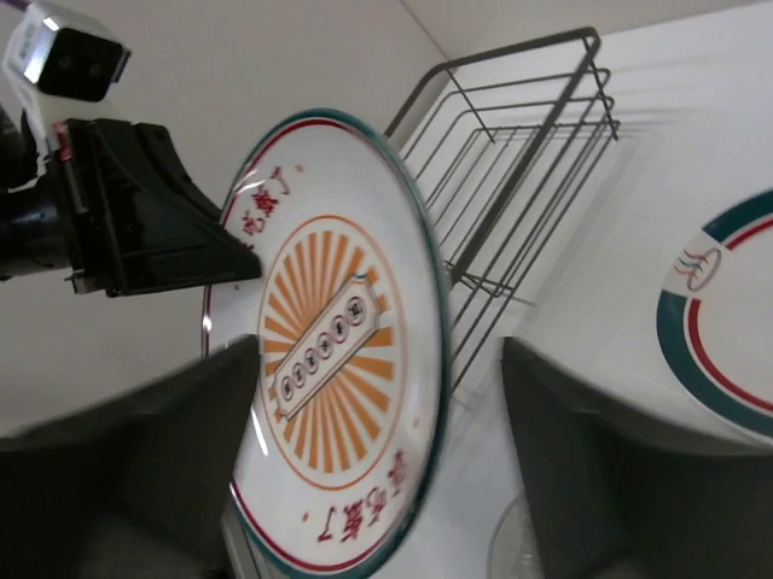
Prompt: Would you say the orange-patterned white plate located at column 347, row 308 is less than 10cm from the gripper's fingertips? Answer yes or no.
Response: yes

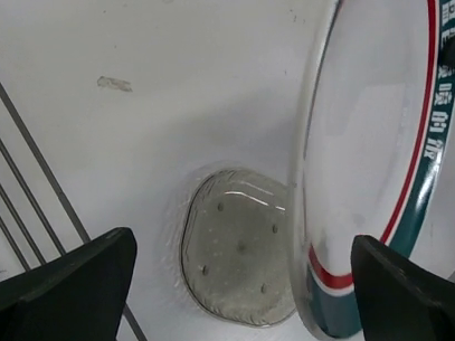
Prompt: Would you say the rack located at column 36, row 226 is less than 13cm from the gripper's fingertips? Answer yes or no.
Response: no

